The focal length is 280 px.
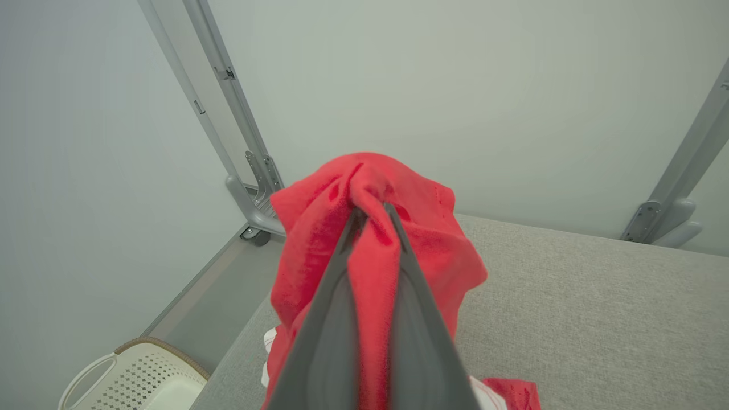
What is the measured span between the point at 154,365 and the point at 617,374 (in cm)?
77.5

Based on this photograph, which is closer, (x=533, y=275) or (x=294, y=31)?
(x=533, y=275)

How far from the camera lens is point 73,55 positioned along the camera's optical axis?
0.440m

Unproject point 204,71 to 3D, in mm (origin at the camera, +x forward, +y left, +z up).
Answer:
(588, 342, 270)

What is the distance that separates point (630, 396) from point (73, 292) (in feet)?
2.657

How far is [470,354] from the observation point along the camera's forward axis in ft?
0.803

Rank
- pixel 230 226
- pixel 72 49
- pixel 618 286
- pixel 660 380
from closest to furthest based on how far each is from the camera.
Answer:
pixel 660 380 < pixel 618 286 < pixel 72 49 < pixel 230 226

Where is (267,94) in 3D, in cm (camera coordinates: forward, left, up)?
(58.7, 20.4, 21.8)

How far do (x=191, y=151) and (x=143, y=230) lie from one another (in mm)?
207

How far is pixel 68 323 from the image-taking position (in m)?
0.495

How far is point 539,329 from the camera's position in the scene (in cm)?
25.0

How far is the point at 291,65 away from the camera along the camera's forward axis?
52.5 centimetres

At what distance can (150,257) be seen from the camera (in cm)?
62.1

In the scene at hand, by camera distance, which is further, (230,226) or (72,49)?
(230,226)

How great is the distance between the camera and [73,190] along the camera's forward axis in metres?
0.474

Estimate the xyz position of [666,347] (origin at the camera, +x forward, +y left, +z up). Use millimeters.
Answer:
(217, -255, -127)

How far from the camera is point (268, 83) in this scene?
569 mm

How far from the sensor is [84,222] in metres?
0.498

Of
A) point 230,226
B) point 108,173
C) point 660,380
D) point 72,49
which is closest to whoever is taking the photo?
point 660,380

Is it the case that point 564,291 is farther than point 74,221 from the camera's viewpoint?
No

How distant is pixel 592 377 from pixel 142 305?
2.666ft

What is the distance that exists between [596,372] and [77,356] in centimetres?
83.3

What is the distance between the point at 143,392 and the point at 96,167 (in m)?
0.471
